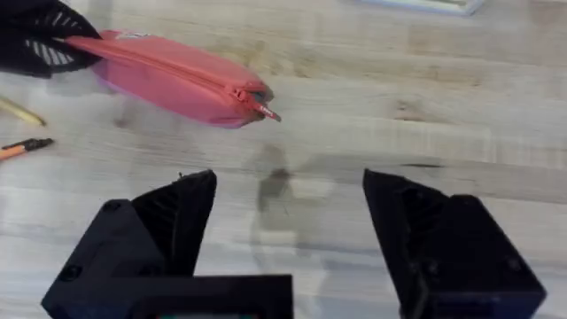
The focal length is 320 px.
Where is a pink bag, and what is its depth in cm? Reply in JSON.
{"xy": [191, 82], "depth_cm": 35.0}
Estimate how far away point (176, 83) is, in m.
0.359
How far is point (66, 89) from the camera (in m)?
0.439
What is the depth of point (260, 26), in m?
0.442
